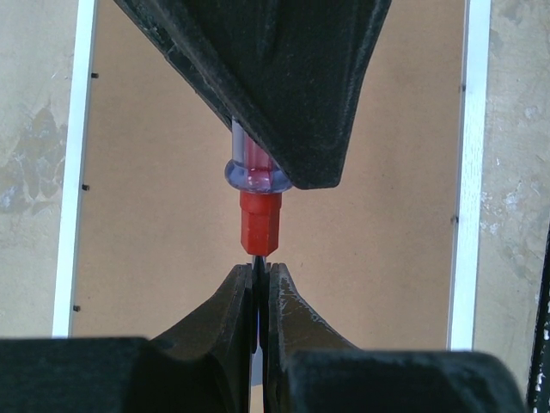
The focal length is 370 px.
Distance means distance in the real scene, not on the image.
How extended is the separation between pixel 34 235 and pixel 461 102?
0.379 m

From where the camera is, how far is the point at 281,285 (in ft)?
0.386

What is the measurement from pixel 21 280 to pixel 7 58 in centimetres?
20.6

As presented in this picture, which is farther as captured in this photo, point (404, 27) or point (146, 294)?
point (146, 294)

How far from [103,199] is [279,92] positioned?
283 mm

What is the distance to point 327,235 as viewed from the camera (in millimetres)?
288

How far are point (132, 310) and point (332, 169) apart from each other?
0.896 feet

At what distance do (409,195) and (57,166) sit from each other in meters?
0.306

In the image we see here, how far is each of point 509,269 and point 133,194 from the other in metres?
0.306

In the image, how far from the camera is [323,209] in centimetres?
29.0

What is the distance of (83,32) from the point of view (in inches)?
13.07

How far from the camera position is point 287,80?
0.256 feet

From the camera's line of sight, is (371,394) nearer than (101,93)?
Yes

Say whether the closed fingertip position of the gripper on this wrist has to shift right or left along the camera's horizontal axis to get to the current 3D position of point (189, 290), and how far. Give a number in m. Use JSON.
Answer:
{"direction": "left", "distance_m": 0.065}

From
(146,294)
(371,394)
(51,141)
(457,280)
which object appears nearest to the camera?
(371,394)

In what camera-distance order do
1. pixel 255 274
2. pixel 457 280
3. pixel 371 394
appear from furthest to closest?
pixel 457 280
pixel 255 274
pixel 371 394

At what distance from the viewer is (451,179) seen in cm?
27.7

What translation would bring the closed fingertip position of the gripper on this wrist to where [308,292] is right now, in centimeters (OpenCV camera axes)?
(3.1, 4.1, 14.0)

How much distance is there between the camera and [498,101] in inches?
11.03

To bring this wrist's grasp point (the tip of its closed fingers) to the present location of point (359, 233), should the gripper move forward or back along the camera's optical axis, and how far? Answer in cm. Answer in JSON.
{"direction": "forward", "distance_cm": 13.7}

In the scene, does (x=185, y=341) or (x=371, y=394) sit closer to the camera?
(x=371, y=394)

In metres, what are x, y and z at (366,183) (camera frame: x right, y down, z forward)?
(0.071, -0.018, 0.285)

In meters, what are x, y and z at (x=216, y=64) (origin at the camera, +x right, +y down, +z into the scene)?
(-0.012, -0.028, 0.073)

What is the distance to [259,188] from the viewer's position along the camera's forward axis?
10.1 cm

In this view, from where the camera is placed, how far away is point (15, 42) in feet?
1.138

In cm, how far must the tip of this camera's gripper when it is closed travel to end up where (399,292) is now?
16.9

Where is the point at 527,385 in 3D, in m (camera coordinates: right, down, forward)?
(0.189, 0.134, 0.269)
